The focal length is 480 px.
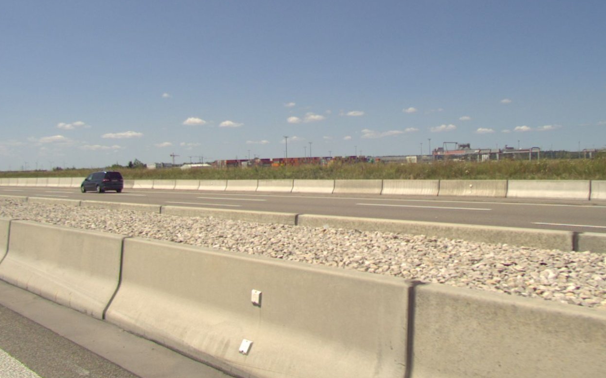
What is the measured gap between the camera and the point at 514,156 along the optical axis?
2560 cm

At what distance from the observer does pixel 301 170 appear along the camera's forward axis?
36.4 metres

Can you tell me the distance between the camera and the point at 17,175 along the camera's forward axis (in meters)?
80.2

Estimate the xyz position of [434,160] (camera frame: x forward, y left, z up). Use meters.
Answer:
(29.45, -8.09, 1.70)

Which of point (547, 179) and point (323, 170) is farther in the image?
point (323, 170)

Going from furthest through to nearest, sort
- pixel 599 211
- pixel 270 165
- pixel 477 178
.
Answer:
pixel 270 165 → pixel 477 178 → pixel 599 211

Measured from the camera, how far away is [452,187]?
80.3ft

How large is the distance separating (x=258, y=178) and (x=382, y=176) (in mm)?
11665

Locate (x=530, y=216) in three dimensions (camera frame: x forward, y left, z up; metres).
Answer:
(14.33, -6.80, -0.80)

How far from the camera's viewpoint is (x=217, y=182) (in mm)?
37648

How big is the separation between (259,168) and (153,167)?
53.3ft

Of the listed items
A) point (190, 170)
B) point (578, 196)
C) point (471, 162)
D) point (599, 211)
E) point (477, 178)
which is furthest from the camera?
point (190, 170)

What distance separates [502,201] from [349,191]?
953 cm

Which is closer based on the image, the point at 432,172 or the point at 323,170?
the point at 432,172

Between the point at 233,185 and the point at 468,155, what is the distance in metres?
17.0

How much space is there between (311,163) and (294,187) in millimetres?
5914

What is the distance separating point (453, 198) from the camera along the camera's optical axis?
77.2ft

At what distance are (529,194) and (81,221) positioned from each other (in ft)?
65.0

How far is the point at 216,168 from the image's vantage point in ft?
145

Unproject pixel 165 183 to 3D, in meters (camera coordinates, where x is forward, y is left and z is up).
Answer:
(42.69, 12.05, 0.47)

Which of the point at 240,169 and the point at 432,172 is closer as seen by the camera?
the point at 432,172

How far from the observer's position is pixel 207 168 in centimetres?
4489

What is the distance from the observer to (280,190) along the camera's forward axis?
32736 millimetres
